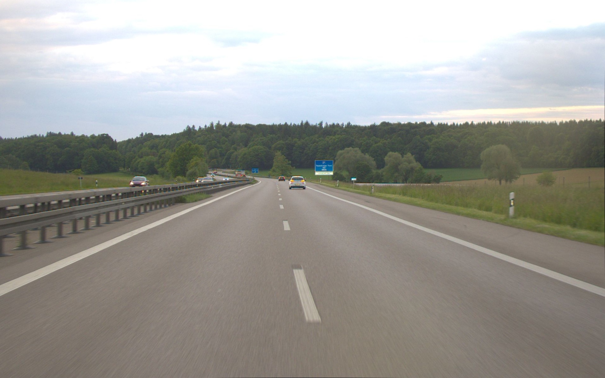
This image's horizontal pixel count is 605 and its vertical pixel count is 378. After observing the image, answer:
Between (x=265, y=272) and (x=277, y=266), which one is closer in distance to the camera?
(x=265, y=272)

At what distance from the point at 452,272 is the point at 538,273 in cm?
135

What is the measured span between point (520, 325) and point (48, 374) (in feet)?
16.5

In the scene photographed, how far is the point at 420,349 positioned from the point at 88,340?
9.66ft

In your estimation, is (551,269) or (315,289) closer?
(315,289)

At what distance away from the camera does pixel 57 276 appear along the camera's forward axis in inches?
606

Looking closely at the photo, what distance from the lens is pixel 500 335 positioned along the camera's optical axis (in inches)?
401

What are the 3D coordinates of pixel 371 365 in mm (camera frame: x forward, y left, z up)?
(8532, -561, -1413)

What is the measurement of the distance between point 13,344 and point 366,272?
25.8 ft

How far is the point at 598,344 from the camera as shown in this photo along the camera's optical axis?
32.2ft

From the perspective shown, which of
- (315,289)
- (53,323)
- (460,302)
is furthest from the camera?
(315,289)

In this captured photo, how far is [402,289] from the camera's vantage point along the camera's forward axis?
14.1m

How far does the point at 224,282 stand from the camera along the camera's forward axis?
14.7 metres

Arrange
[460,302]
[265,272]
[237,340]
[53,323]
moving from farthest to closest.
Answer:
[265,272] → [460,302] → [53,323] → [237,340]

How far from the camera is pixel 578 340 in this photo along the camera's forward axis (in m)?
9.97

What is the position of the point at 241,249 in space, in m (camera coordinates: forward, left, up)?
(21.02, 1.15, -1.23)

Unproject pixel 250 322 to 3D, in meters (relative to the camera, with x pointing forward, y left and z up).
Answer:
(10.96, 0.50, -1.39)

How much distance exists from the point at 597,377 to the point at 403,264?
973 cm

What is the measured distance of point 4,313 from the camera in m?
11.4

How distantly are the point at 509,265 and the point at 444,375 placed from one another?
33.6 feet

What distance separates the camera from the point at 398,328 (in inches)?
413

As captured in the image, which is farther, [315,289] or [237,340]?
[315,289]

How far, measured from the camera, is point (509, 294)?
45.0 ft
